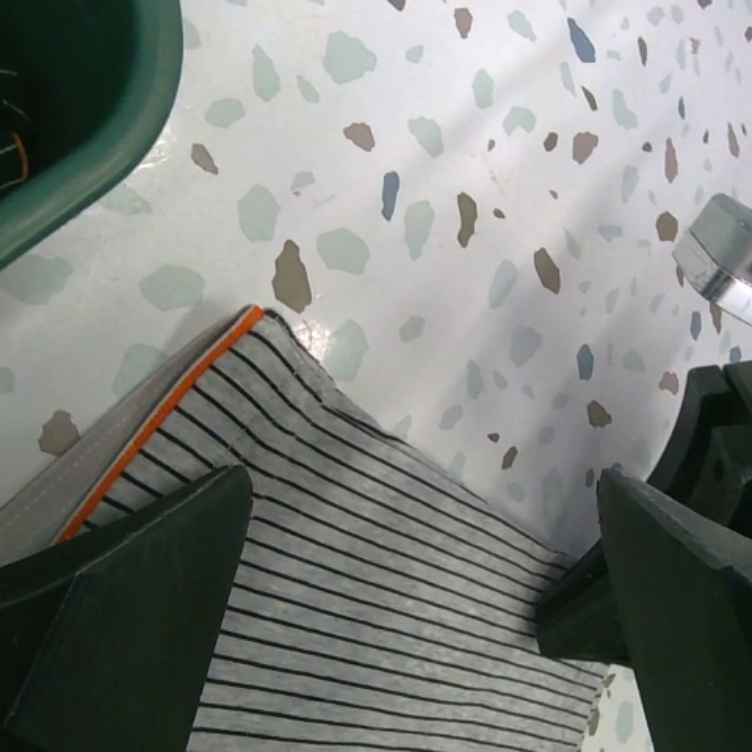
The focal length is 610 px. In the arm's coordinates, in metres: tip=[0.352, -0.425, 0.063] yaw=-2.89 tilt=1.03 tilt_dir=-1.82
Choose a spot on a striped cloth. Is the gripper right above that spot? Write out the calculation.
Striped cloth: at (378, 630)
Where the gripper would land: (325, 461)
Error right in the picture ≈ 0.020 m
Error up in the picture ≈ -0.058 m
Picture right, in the arm's axes = (cos(yaw), sin(yaw)) = (cos(-2.89), sin(-2.89)) = (-0.969, -0.249)
Picture up, in the arm's axes = (-sin(yaw), cos(yaw)) = (0.249, -0.969)
Move = error right × picture right + error up × picture up = 0.020 × (-0.969, -0.249) + (-0.058) × (0.249, -0.969) = (-0.034, 0.051) m
New position = tip + move = (0.352, -0.425) + (-0.034, 0.051) = (0.318, -0.374) m
Distance to move = √((-0.034)² + 0.051²) = 0.061 m
Lined up (within 0.02 m)? 0.061 ≥ 0.02, so no
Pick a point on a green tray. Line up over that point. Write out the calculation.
Green tray: at (99, 61)
Where the gripper would land: (325, 461)
Error right in the picture ≈ -0.074 m
Error up in the picture ≈ 0.067 m
Picture right, in the arm's axes = (cos(yaw), sin(yaw)) = (cos(-2.89), sin(-2.89)) = (-0.969, -0.249)
Picture up, in the arm's axes = (-sin(yaw), cos(yaw)) = (0.249, -0.969)
Move = error right × picture right + error up × picture up = -0.074 × (-0.969, -0.249) + 0.067 × (0.249, -0.969) = (0.088, -0.046) m
New position = tip + move = (0.352, -0.425) + (0.088, -0.046) = (0.440, -0.471) m
Distance to move = √(0.088² + (-0.046)²) = 0.099 m
Lined up before moving (within 0.02 m)? 0.099 ≥ 0.02, so no
